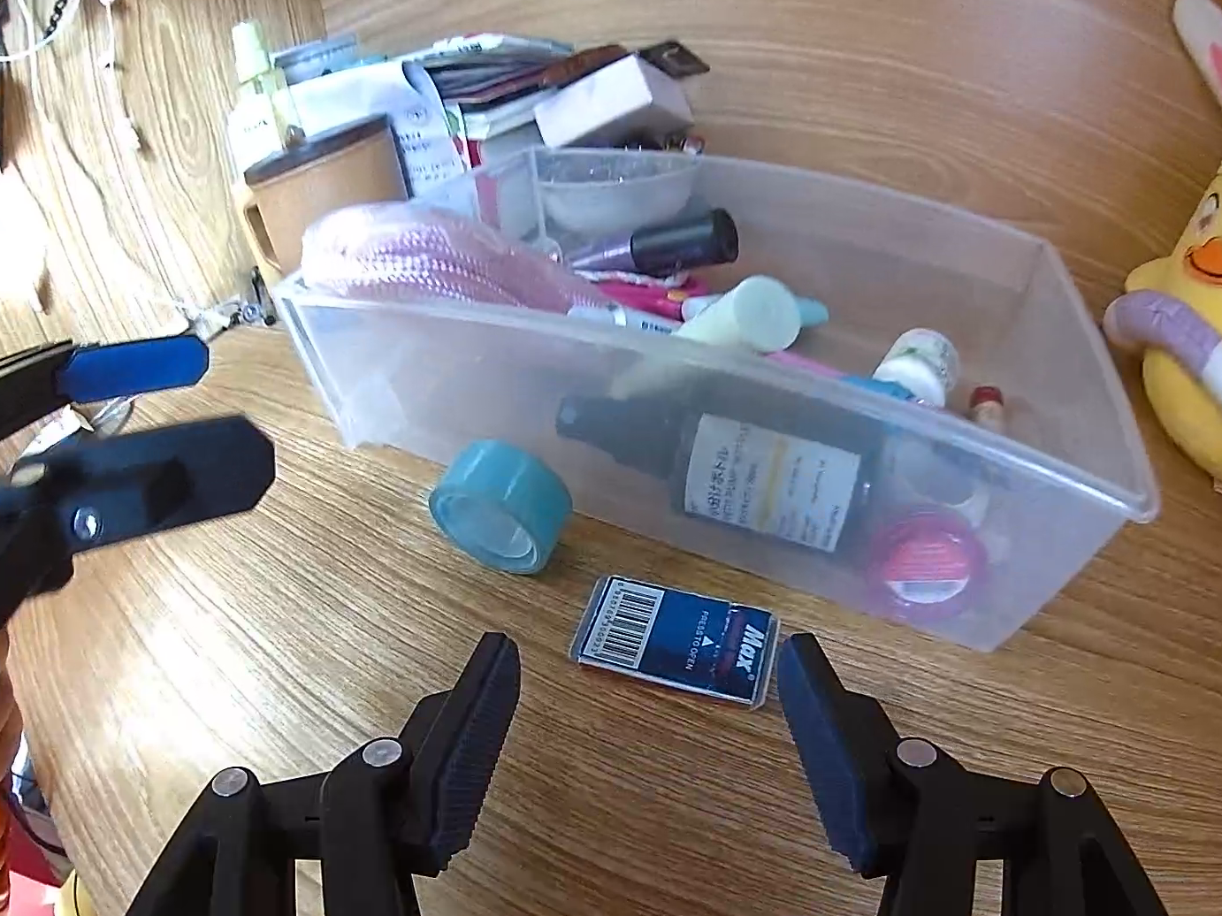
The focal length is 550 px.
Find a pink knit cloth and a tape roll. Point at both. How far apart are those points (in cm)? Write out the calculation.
Pink knit cloth: pixel (368, 249), depth ≈ 11.6 cm
Tape roll: pixel (500, 505), depth ≈ 13.8 cm
Gap in the image plane ≈ 7.4 cm
Depth gap = 13.8 − 11.6 = 2.2 cm
Distance = √(gap in the image plane² + depth gap²) = √(7.4² + 2.2²) = 7.7 cm
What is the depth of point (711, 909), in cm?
9.9
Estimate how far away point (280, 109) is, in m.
0.21
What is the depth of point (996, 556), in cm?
10.6
